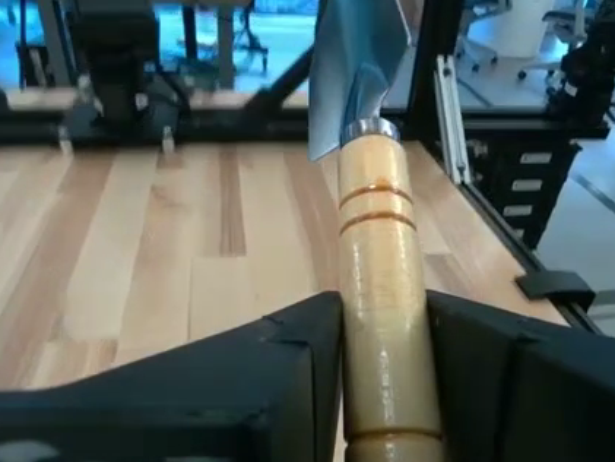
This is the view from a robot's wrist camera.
I wonder if the spot at (449, 81) is further away from the camera than the spot at (184, 0). True or false? -> False.
Say the depth of the spot at (16, 76). -> 2929mm.
Estimate how far from the lens the spot at (519, 458) is. -> 59mm.
How far would I have to move to get from the spot at (129, 53) to the spot at (449, 81) in a straight line? -> 353mm.
Can you tell how far the spot at (129, 53) is from the camera? -> 505mm.
How far from the camera would you say the spot at (161, 284) is? -> 361mm.
